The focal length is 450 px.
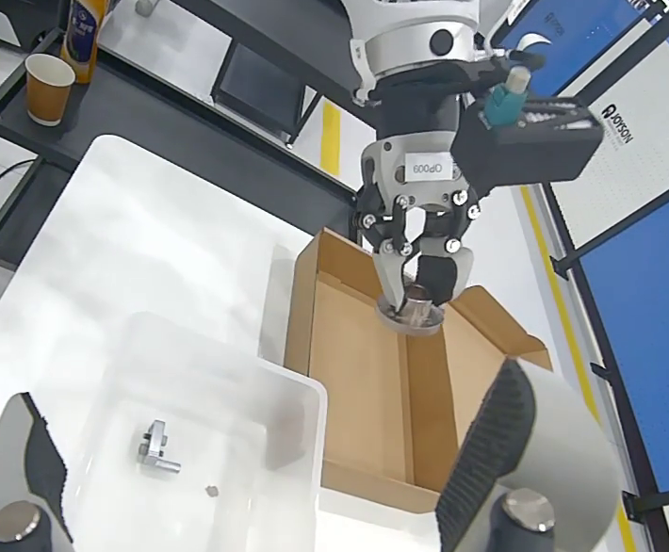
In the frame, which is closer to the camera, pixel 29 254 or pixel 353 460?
pixel 29 254

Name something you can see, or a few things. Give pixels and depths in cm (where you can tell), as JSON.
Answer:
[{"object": "clear tray", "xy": [299, 431]}, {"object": "bracket", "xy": [154, 447], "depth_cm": 36.6}]

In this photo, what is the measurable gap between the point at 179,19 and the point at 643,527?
248.6 cm

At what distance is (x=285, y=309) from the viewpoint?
556 mm

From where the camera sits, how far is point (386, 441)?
53.2 centimetres

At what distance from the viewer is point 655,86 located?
2.244 meters

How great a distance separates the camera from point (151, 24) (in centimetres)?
156.7

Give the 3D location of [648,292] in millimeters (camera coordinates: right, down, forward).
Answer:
(1289, 87, 1938)

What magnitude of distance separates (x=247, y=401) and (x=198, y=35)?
164.1 cm

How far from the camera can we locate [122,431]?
0.372 meters

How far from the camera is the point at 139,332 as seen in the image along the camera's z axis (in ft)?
1.286

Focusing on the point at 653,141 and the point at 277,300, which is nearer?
the point at 277,300

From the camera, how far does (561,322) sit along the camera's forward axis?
7.020 feet

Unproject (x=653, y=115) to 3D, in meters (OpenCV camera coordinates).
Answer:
(1.422, -0.697, 2.197)

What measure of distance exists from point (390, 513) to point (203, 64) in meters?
1.586

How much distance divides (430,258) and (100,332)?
12.03 inches

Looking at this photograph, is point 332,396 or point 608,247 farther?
point 608,247

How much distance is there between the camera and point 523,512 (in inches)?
2.91
